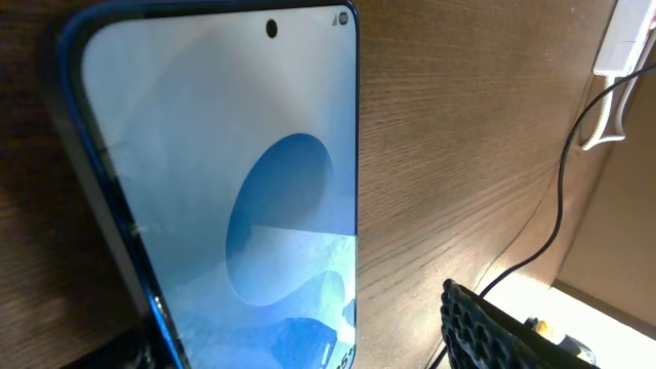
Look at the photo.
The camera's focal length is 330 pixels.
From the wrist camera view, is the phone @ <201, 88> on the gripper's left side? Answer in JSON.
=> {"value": true}
